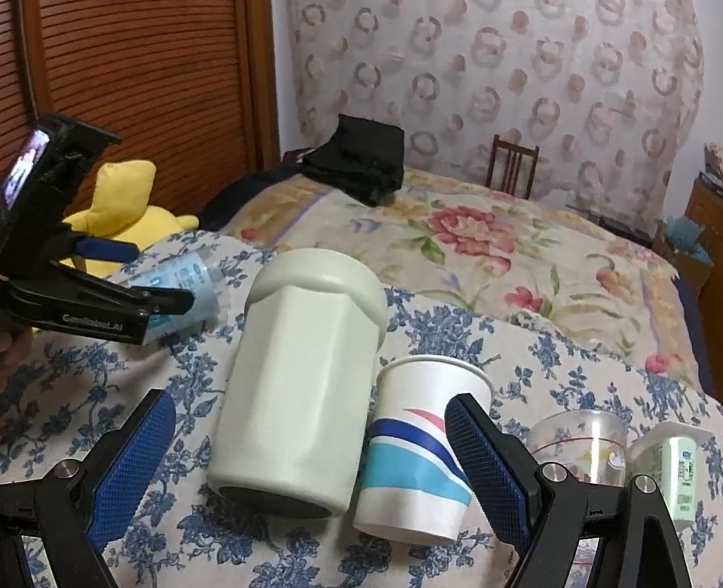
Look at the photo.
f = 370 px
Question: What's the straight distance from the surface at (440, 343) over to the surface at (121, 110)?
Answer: 855 millimeters

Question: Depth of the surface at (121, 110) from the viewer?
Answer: 640 millimeters

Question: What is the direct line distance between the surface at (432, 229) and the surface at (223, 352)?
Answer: 810 millimeters

